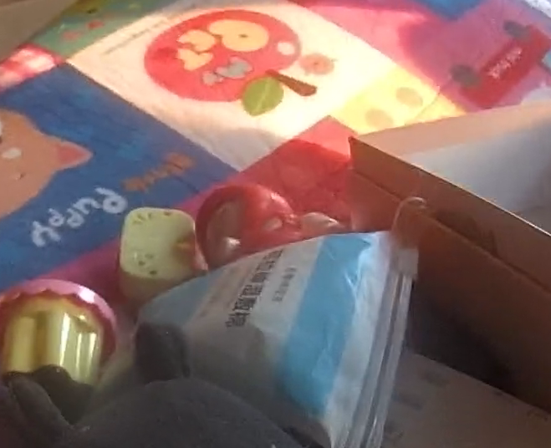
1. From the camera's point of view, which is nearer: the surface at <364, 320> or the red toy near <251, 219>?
The surface at <364, 320>.
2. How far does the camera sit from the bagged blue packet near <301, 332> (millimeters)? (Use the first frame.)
183 millimetres.
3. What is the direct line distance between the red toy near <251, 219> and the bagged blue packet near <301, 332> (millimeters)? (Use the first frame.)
113 millimetres.
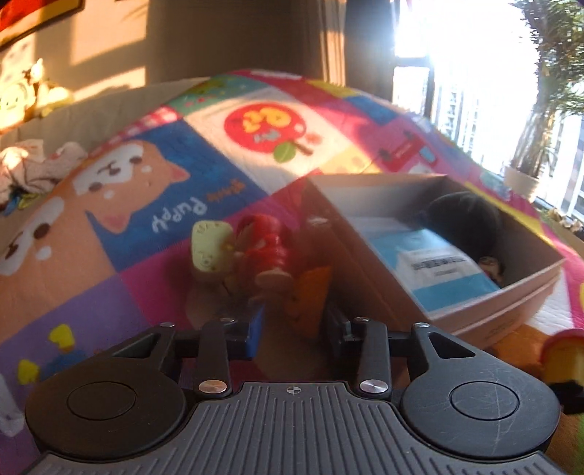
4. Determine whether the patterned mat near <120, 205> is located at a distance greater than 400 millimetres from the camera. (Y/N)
N.
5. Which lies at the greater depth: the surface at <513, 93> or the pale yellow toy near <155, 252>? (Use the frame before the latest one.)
The surface at <513, 93>.
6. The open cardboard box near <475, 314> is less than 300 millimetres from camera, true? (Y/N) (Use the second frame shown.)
Y.
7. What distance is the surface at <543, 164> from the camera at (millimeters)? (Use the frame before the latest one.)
355 millimetres.
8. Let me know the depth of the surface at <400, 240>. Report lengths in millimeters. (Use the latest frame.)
209 millimetres.
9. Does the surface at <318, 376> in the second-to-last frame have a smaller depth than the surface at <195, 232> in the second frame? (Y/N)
Y.
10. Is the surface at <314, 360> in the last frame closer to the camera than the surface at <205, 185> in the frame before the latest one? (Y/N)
Y.
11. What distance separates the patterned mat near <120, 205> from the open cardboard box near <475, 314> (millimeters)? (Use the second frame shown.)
305 millimetres.
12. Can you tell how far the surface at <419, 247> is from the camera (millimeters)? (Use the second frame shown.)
199 millimetres.
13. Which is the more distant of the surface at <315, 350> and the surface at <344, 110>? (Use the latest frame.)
The surface at <344, 110>.
